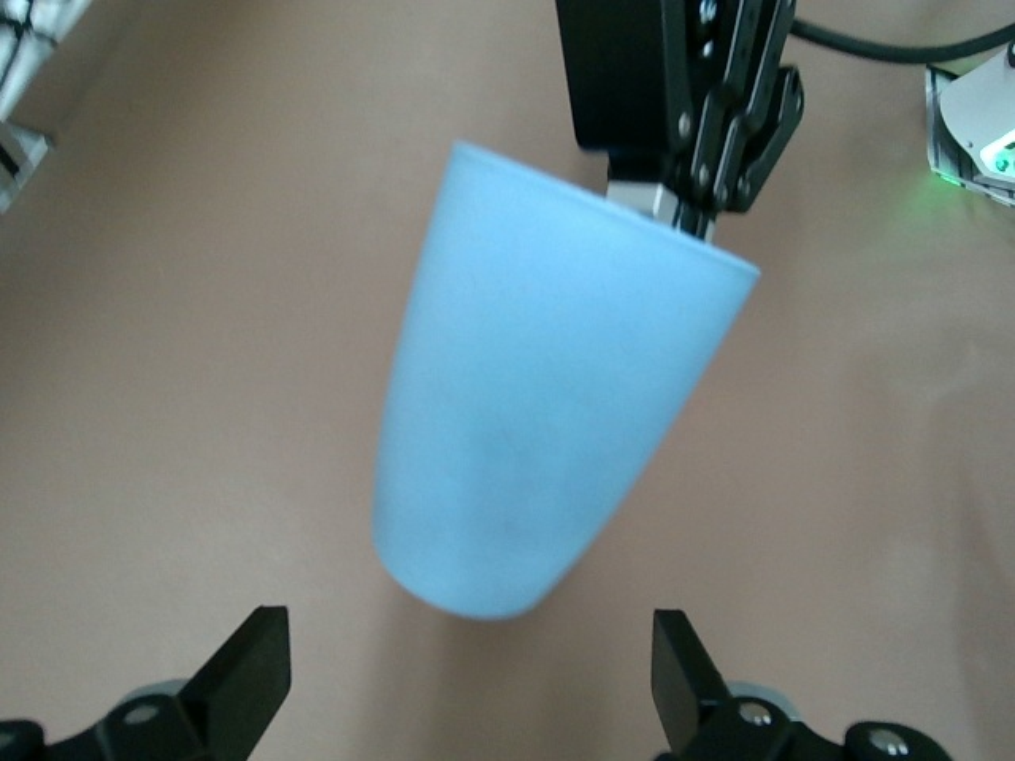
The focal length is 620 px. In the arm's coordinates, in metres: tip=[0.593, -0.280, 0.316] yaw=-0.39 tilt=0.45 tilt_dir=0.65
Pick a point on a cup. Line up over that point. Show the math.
Cup: at (541, 428)
Where the gripper would land: (450, 611)
Offset right in the picture ≈ 0.019 m
Offset up in the picture ≈ 0.052 m
Picture right, in the arm's axes = (cos(yaw), sin(yaw)) = (cos(-0.39), sin(-0.39)) = (0.925, -0.380)
Picture up, in the arm's axes = (-sin(yaw), cos(yaw)) = (0.380, 0.925)
Move = offset right × picture right + offset up × picture up = 0.019 × (0.925, -0.380) + 0.052 × (0.380, 0.925) = (0.037, 0.041) m
Goal = tip + move = (0.593, -0.280) + (0.037, 0.041) = (0.630, -0.239) m
Distance to move = √(0.037² + 0.041²) = 0.055 m
Lined up before moving (within 0.02 m)? 0.055 ≥ 0.02, so no
